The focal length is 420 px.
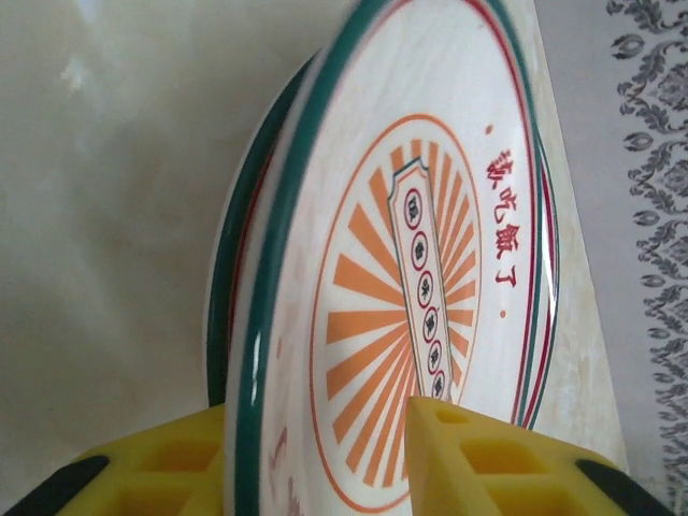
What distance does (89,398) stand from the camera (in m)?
0.095

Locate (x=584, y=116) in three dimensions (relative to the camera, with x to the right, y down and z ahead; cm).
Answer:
(16.1, -9.4, 27.2)

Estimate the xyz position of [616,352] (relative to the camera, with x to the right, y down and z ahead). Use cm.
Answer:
(25.9, 8.4, 38.8)

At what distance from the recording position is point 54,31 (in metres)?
0.087

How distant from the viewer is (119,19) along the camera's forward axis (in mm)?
96

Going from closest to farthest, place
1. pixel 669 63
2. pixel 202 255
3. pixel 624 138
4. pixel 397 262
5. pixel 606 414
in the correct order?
1. pixel 202 255
2. pixel 397 262
3. pixel 669 63
4. pixel 624 138
5. pixel 606 414

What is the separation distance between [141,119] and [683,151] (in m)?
0.302

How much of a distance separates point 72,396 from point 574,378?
352mm

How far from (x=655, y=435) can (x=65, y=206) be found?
0.553 metres

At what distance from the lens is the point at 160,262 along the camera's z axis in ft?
0.344

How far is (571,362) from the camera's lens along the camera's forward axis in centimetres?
32.6

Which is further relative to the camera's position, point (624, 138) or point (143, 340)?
point (624, 138)

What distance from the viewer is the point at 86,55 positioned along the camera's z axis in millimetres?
92

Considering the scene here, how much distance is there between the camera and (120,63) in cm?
9.6

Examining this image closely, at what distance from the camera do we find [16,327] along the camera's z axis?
0.085 meters

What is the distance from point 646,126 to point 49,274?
313mm

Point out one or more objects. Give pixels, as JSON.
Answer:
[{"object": "top plate", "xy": [429, 269]}]

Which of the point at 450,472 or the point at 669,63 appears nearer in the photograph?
the point at 450,472
